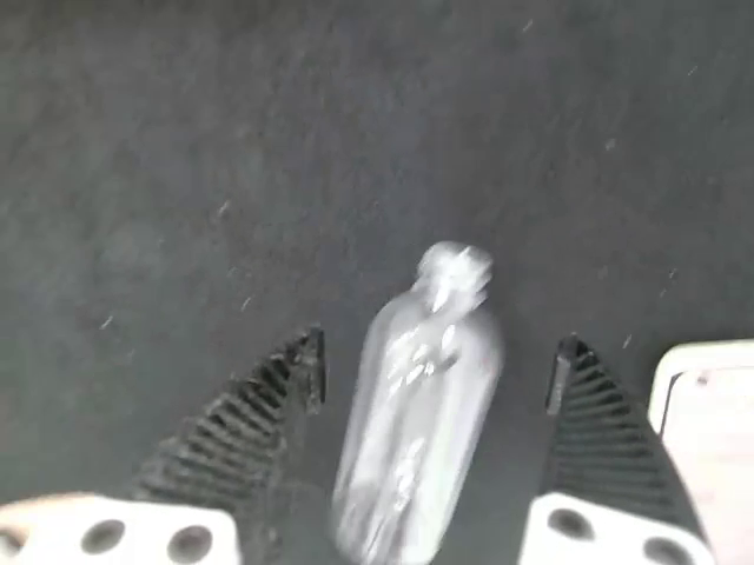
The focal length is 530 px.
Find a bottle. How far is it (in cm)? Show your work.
Pixel: (430, 367)
Endpoints: (357, 389), (481, 425)
Apparent span = sqrt((481 - 357)^2 + (425 - 389)^2) = 129 px
True span: about 5.0 cm
Depth = focal length * true span / apparent span = 530 * 5.0 / 129 = 20.5 cm
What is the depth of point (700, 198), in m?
0.173
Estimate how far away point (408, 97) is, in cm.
16.0
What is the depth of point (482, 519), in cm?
22.5
